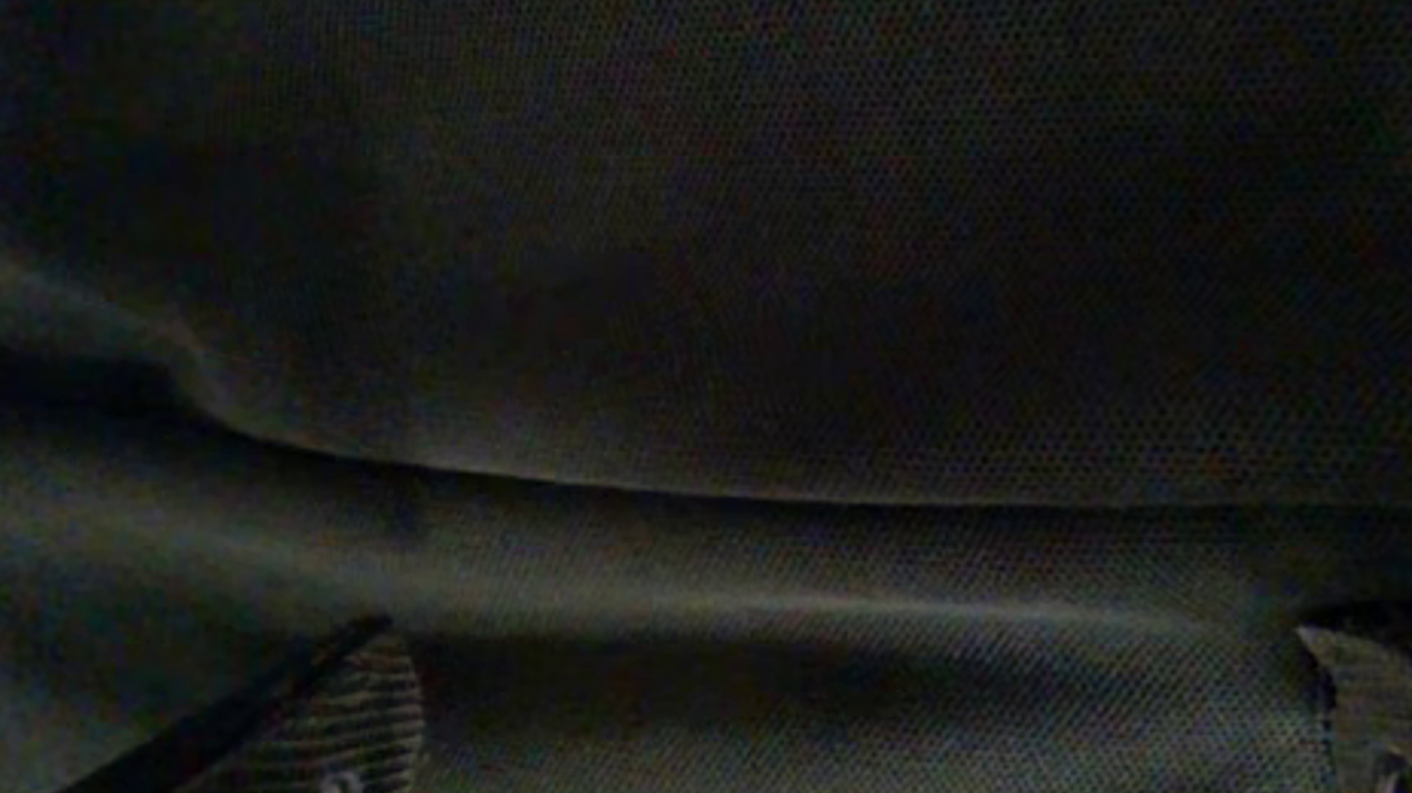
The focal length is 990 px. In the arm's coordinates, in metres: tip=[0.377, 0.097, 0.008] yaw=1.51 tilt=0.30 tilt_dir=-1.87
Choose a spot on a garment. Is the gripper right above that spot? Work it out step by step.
Garment: at (843, 248)
Where the gripper would land: (865, 611)
Error right in the picture ~ -0.004 m
Error up in the picture ~ 0.038 m
Picture right, in the arm's axes = (cos(yaw), sin(yaw)) = (cos(1.51), sin(1.51)) = (0.061, 0.998)
Picture up, in the arm's axes = (-sin(yaw), cos(yaw)) = (-0.998, 0.061)
Move = error right * picture right + error up * picture up = -0.004 * (0.061, 0.998) + 0.038 * (-0.998, 0.061) = (-0.038, -0.002) m
Goal = tip + move = (0.377, 0.097) + (-0.038, -0.002) = (0.339, 0.095) m
Distance to move = sqrt((-0.038)**2 + (-0.002)**2) = 0.038 m
Lined up (within 0.02 m)? 0.038 >= 0.02, so no
